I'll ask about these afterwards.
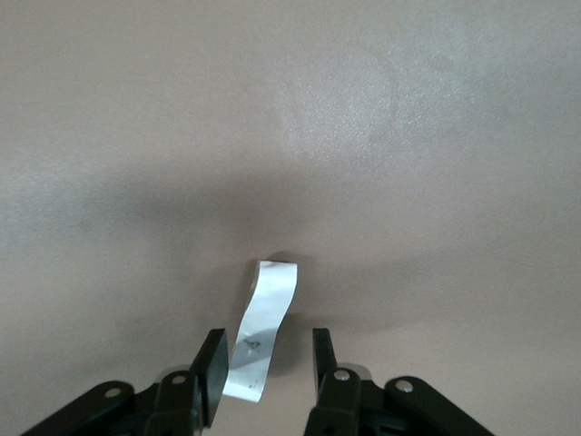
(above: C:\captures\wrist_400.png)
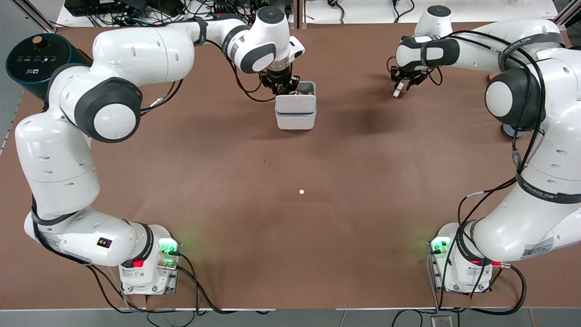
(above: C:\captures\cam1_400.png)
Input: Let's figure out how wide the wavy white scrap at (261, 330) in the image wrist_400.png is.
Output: 1.8 cm
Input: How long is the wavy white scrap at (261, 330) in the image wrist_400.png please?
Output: 6.8 cm
